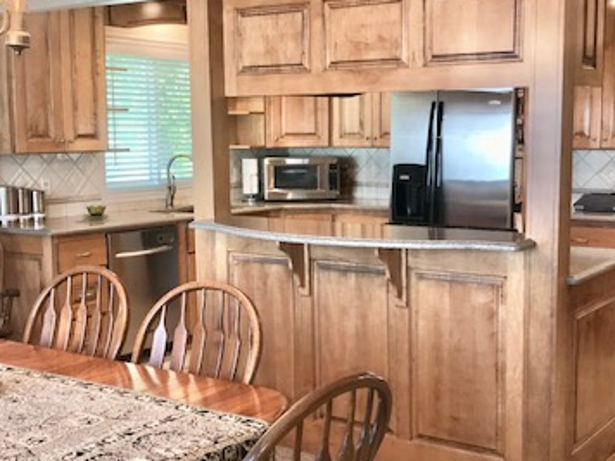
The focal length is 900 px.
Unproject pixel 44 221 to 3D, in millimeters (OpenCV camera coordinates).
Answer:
(-1557, -49, 5399)

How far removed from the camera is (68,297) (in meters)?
3.04

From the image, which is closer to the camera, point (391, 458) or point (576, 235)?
point (391, 458)

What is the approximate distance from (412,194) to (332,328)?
6.07 ft

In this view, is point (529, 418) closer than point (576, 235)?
Yes

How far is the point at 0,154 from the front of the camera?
5.28 metres

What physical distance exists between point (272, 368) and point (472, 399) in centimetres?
95

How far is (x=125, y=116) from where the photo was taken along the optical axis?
6.27 metres

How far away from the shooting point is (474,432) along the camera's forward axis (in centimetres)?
344

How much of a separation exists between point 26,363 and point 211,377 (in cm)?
58

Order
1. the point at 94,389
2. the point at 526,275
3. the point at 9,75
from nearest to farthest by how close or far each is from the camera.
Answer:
the point at 94,389, the point at 526,275, the point at 9,75

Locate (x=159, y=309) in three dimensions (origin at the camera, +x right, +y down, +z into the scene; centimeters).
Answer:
(-45, 25, 279)

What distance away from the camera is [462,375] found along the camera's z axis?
3445 mm

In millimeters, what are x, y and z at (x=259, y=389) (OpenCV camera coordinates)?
(-127, 426, 2410)

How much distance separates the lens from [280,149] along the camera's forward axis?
7157mm

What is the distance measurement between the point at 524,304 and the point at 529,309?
0.03 metres

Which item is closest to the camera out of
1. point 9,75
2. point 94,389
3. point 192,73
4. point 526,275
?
point 94,389

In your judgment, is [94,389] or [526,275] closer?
[94,389]

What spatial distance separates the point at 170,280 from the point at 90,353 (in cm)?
279

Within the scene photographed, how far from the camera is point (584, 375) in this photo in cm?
349

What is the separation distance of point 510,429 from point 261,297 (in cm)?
123

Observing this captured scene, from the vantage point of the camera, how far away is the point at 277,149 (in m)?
7.13

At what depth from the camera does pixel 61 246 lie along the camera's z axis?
5060 millimetres
